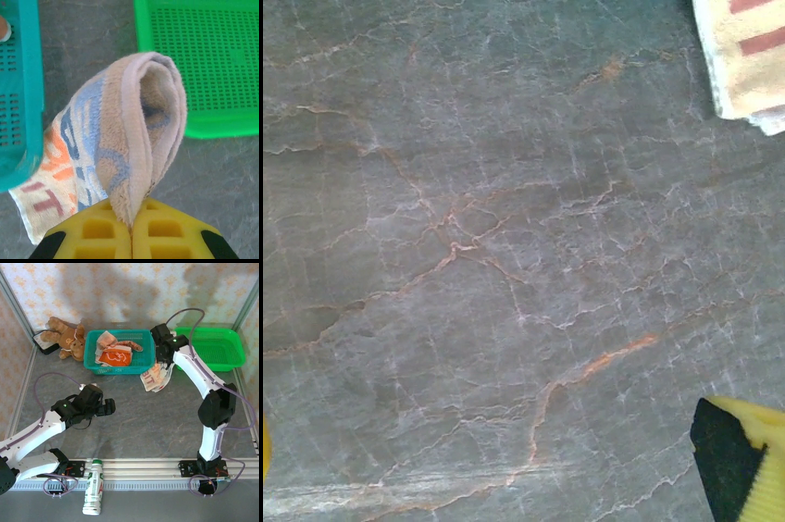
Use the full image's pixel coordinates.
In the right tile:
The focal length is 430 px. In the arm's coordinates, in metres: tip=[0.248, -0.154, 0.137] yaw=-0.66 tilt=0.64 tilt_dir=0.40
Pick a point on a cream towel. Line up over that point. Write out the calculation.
Cream towel: at (766, 55)
Where the gripper would land: (394, 355)
Gap right in the picture ≈ 0.229 m
Gap up in the picture ≈ 0.180 m
Picture right, in the arm's axes = (cos(yaw), sin(yaw)) = (cos(-0.66), sin(-0.66)) = (0.790, -0.613)
Picture up, in the arm's axes = (-sin(yaw), cos(yaw)) = (0.613, 0.790)
Move = gap right × picture right + gap up × picture up = 0.229 × (0.790, -0.613) + 0.180 × (0.613, 0.790) = (0.291, 0.002) m
Target = tip + move = (0.248, -0.154) + (0.291, 0.002) = (0.539, -0.152) m
Length of the move = √(0.291² + 0.002²) = 0.291 m
Lined up to begin with (within 0.02 m)? 0.291 ≥ 0.02, so no
